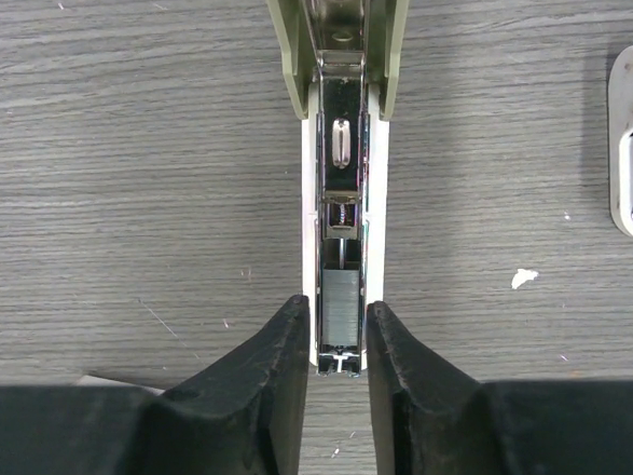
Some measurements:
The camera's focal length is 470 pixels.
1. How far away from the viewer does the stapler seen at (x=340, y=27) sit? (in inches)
4.4 inches.
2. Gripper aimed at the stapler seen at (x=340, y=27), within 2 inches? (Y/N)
N.
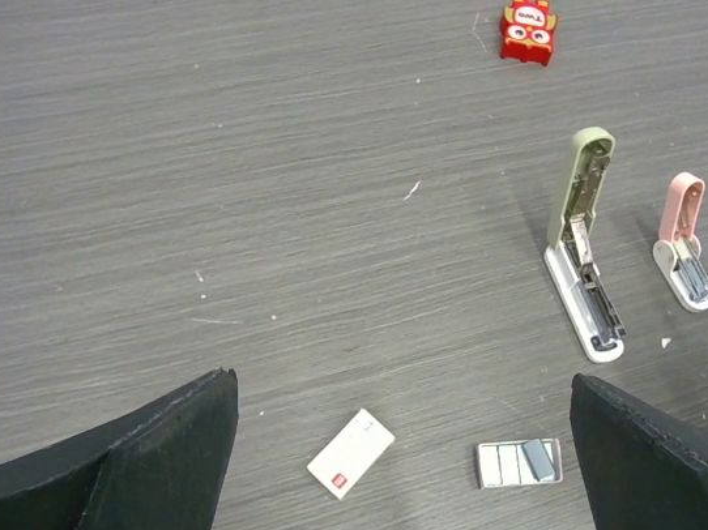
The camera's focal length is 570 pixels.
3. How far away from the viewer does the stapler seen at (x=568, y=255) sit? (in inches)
17.3 inches.
